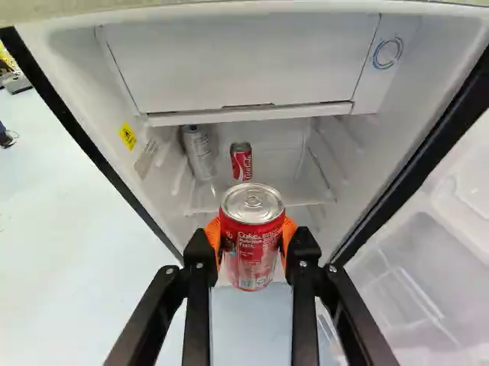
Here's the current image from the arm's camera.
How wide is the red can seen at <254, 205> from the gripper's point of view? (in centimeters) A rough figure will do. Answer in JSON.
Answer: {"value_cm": 5}
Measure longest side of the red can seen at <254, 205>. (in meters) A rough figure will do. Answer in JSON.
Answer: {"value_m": 0.09}
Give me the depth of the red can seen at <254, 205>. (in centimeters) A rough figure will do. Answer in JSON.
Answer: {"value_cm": 14}
